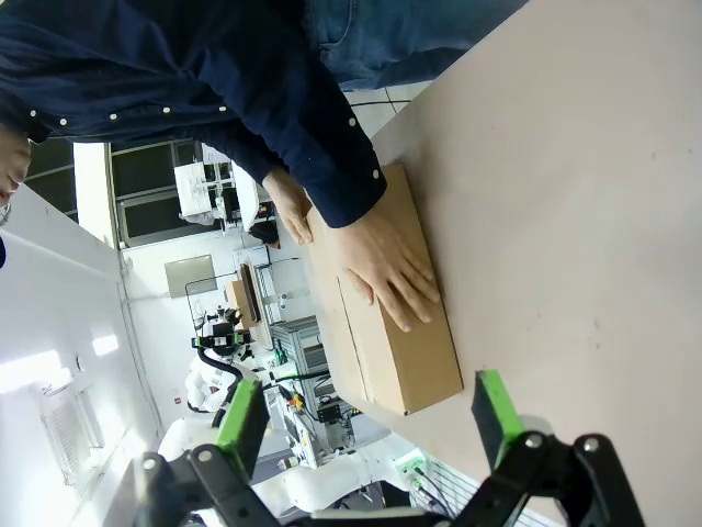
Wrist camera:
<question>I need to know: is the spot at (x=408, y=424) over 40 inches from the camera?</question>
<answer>Nope.</answer>
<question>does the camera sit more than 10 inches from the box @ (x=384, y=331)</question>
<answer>Yep.</answer>
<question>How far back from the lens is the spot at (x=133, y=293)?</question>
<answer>174.6 inches.</answer>
